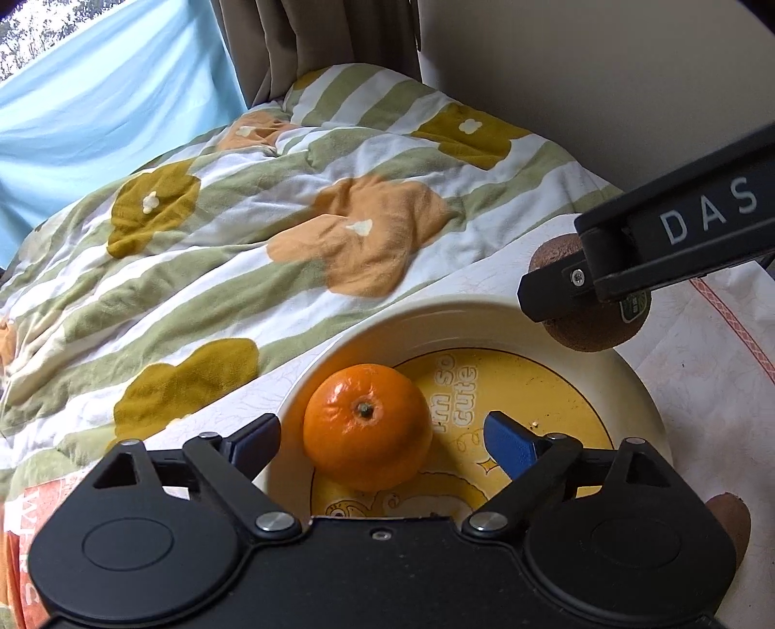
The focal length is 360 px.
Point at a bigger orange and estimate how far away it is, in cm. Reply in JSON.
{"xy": [367, 420], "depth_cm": 14.2}
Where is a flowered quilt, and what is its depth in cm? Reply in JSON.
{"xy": [208, 267], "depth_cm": 52.9}
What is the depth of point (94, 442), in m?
0.389
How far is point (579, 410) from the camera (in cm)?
17.4
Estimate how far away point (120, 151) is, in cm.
85.7
